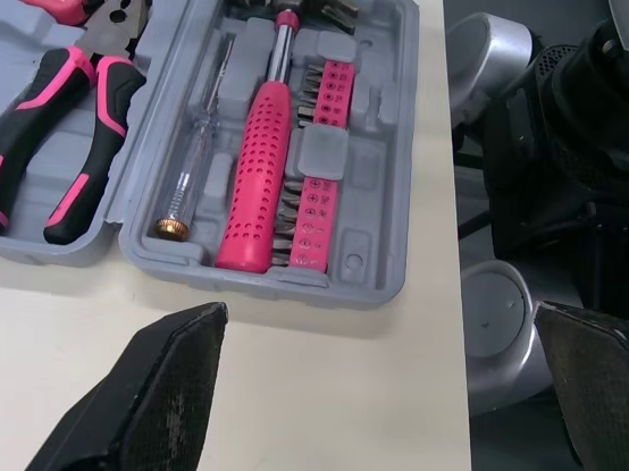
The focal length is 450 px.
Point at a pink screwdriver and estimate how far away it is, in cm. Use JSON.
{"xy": [246, 243], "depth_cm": 19.0}
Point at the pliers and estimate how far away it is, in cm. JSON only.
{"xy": [98, 59], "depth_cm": 22.1}
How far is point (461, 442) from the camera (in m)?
0.186
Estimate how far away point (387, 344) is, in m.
0.196
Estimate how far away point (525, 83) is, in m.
0.308
